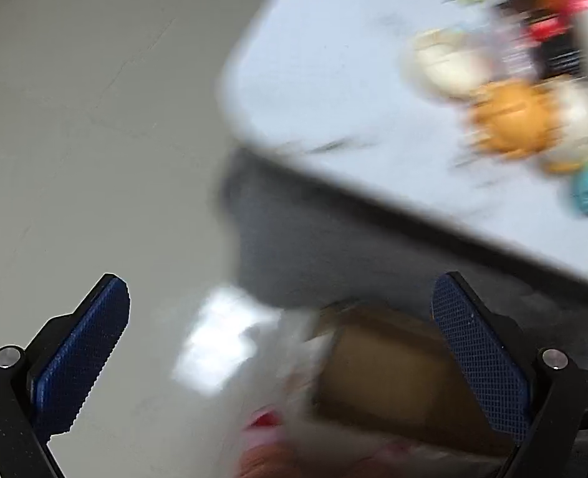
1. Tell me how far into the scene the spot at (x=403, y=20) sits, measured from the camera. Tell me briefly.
The depth is 26.7 centimeters.
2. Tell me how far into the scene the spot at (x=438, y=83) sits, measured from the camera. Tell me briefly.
The depth is 23.7 centimeters.
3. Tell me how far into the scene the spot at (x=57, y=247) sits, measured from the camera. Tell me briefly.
The depth is 91.5 centimeters.
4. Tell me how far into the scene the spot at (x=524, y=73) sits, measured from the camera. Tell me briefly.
The depth is 24.5 centimeters.
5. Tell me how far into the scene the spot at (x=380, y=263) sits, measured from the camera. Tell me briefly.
The depth is 38.7 centimeters.
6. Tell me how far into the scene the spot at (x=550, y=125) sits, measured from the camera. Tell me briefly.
The depth is 20.2 centimeters.
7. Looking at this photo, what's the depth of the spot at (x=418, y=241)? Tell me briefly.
It's 29.3 centimeters away.
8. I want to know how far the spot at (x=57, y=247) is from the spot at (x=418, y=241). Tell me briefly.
The distance is about 97.0 centimeters.
